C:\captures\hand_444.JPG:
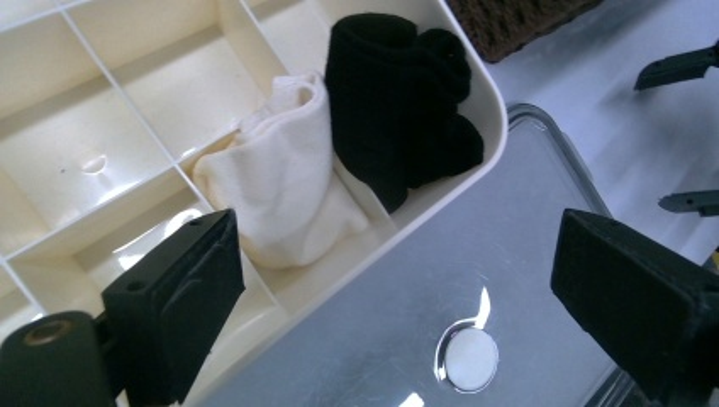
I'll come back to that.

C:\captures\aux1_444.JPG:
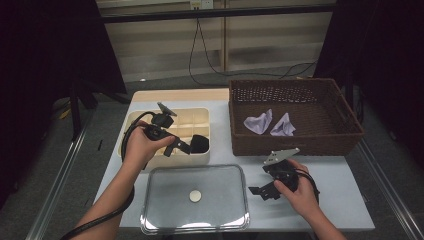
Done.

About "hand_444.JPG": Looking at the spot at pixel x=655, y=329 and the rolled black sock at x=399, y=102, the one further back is the rolled black sock at x=399, y=102.
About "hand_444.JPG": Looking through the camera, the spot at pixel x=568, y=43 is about 10.7 inches away.
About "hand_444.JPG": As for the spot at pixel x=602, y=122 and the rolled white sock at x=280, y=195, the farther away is the spot at pixel x=602, y=122.
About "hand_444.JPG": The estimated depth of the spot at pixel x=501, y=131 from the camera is 5.8 inches.
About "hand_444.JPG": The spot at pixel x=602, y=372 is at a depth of 9.9 inches.
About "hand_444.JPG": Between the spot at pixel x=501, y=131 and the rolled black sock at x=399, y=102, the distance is 1.8 inches.
